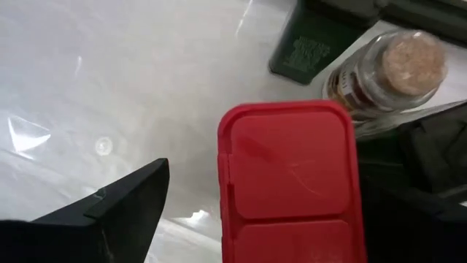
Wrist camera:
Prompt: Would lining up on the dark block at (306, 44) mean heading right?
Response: Yes

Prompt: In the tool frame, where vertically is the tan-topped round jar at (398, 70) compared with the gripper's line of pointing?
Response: 0.04 meters up

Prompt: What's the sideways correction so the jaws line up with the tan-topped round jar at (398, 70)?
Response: 0.06 meters right

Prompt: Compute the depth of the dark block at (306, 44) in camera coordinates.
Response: Roughly 0.11 meters

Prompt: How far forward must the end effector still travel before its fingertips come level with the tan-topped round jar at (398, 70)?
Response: Roughly 0.01 meters

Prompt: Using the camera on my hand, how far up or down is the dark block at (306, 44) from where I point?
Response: 0.06 meters up

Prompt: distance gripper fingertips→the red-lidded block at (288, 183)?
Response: Roughly 0.04 meters

